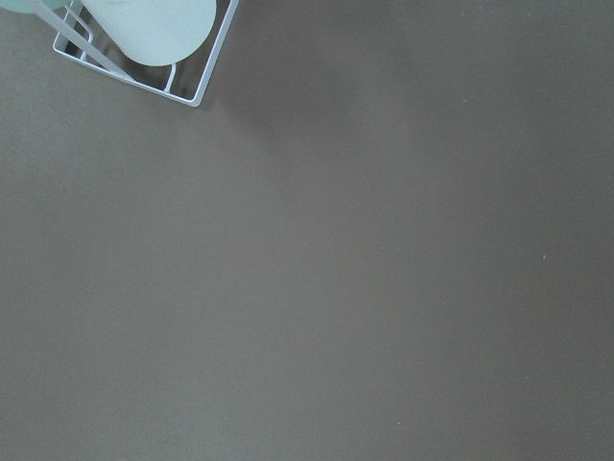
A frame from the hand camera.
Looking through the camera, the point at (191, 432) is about 38.3 centimetres away.
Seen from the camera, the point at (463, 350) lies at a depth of 37.5 centimetres.
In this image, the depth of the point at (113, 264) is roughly 38.8 centimetres.
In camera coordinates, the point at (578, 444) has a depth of 37.0 centimetres.
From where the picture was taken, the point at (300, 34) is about 38.5 centimetres away.
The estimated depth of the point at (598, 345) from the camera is 37.1 centimetres.
